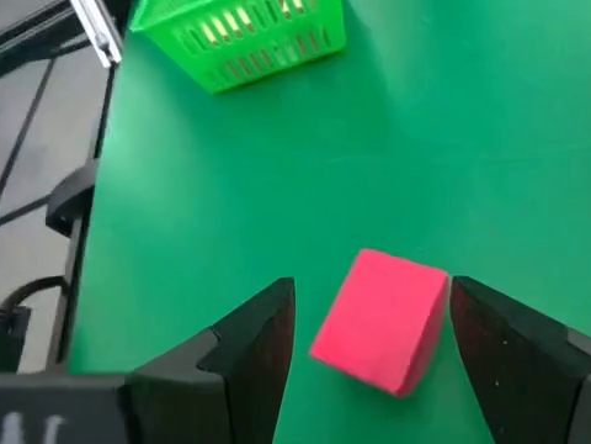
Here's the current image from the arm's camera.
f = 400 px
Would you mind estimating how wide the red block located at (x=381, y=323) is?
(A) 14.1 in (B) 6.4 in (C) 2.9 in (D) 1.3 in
D
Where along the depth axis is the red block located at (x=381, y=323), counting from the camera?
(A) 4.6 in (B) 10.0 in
A
